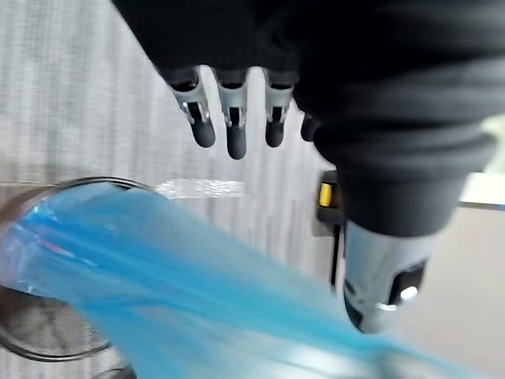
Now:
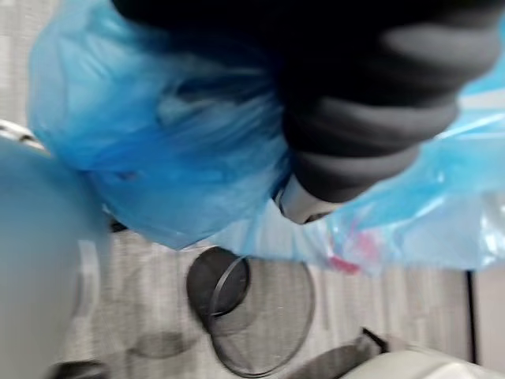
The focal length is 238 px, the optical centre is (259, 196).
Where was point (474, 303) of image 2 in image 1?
[333, 274]
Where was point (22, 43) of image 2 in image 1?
out of view
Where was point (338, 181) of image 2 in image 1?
on the gripper
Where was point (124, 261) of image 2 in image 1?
out of view
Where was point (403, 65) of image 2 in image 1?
on the gripper
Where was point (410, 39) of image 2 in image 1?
moved
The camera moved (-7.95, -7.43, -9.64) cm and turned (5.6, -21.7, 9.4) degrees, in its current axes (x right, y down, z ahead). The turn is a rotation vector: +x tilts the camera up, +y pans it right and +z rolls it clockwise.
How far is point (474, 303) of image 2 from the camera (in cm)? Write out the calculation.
In image 1: (333, 274)
Lens distortion: small
Corrected for the turn = (333, 274) rotated by (-5.6, 21.7, -9.4) degrees = (477, 298)
Shift in y = 298 - 303 = -5 px, too small to triangulate
Depth by eye ≈ 127.6 cm
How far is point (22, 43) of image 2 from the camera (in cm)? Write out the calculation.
In image 1: out of view, so can't triangulate
Depth by eye ≈ 45.4 cm
